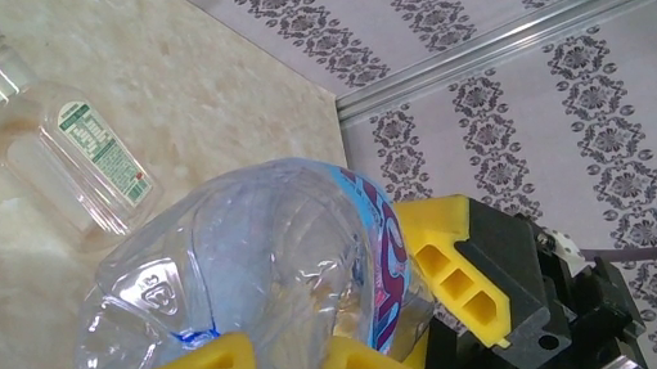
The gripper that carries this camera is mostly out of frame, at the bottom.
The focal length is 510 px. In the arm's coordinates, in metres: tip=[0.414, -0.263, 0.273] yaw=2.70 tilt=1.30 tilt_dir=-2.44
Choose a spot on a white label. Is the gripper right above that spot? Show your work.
White label: pixel (103, 152)
Spot straight below the gripper: left of the image
Offset right in the image: about 0.067 m
Offset up in the image: about 0.177 m
Image right, in the arm's axes = (cos(yaw), sin(yaw)) = (cos(2.70), sin(2.70)) = (-0.904, 0.427)
Image up, in the arm's axes = (-sin(yaw), cos(yaw)) = (-0.427, -0.904)
Move = offset right * image right + offset up * image up = 0.067 * (-0.904, 0.427) + 0.177 * (-0.427, -0.904) = (-0.136, -0.131) m
Goal = tip + move = (0.414, -0.263) + (-0.136, -0.131) = (0.278, -0.394) m
Distance to move = sqrt((-0.136)^2 + (-0.131)^2) = 0.189 m
Lined up (within 0.02 m)? 0.189 >= 0.02, so no
